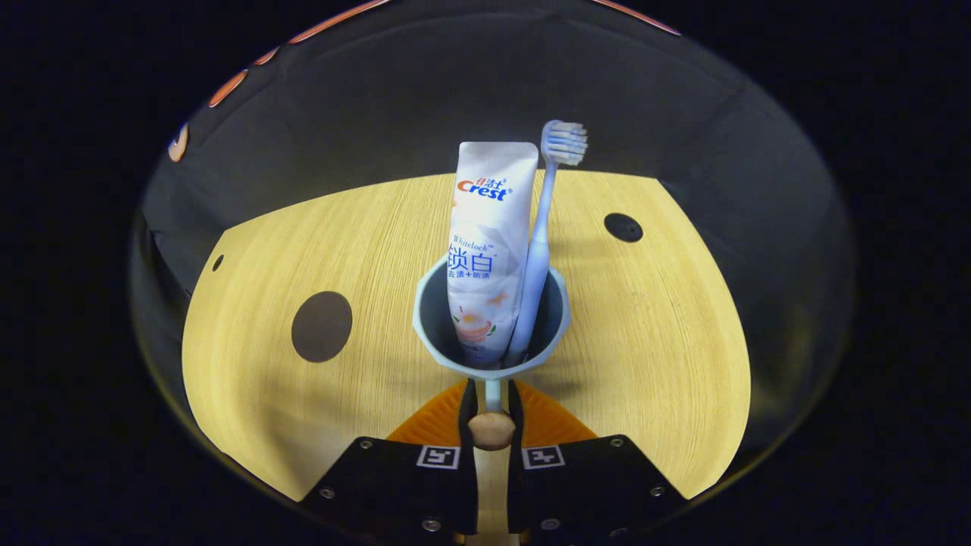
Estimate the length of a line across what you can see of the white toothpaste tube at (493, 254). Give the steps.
True span: about 3.6 cm
Edge pixels: (448, 249), (526, 258)
Span in pixels = sqrt((526 - 448)^2 + (258 - 249)^2) = 79 px
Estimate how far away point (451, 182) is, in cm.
33.5
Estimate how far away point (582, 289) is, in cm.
22.9
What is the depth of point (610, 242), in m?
0.26
